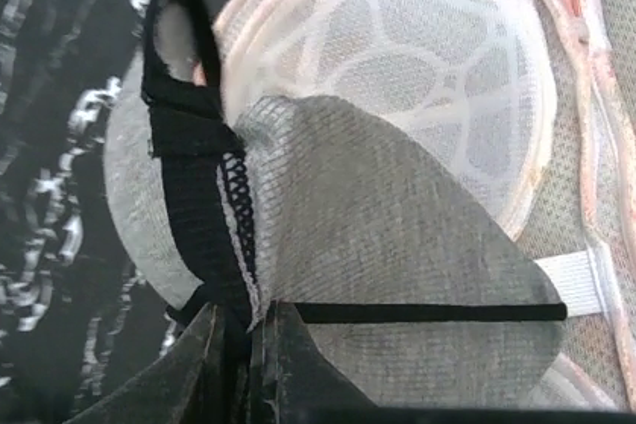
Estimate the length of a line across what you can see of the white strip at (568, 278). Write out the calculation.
Physical span: about 2.2 cm
Edge pixels: (562, 255), (578, 315)
Apparent span = sqrt((578 - 562)^2 + (315 - 255)^2) = 62 px
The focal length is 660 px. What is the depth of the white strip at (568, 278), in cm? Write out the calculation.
Distance from the camera = focal length * physical span / apparent span = 660 * 2.2 / 62 = 23.4 cm
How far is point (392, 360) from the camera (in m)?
0.17
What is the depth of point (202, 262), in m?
0.14
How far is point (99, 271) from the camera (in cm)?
36.7
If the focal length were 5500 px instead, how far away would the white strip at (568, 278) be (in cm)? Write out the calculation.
Distance from the camera = focal length * physical span / apparent span = 5500 * 2.2 / 62 = 195.2 cm
